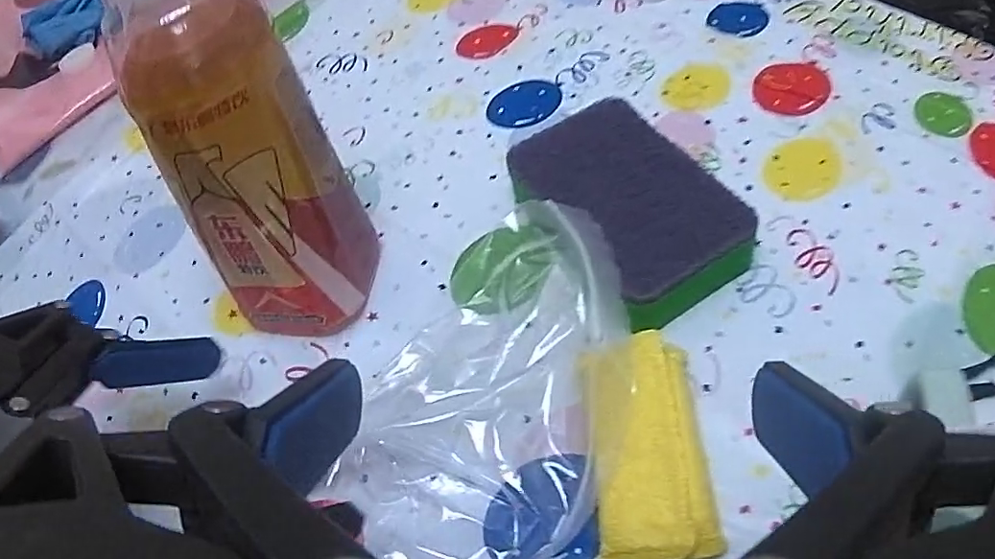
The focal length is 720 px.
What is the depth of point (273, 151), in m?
0.243
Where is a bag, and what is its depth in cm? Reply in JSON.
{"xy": [500, 395], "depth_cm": 26.0}
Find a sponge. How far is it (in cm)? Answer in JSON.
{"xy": [634, 213], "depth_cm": 30.1}
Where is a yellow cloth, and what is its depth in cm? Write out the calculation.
Pixel: (653, 453)
Endpoints: (589, 455), (702, 444)
Apparent size = √((702 − 589)² + (455 − 444)²) = 114 px
Physical size ≈ 4.0 cm
Distance = focal length × physical size ÷ apparent size = 720 × 4.0 ÷ 114 = 25.3 cm
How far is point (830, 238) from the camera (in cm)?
31.5
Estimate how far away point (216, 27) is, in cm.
21.2
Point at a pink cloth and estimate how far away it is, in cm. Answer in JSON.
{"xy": [39, 69], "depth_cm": 50.0}
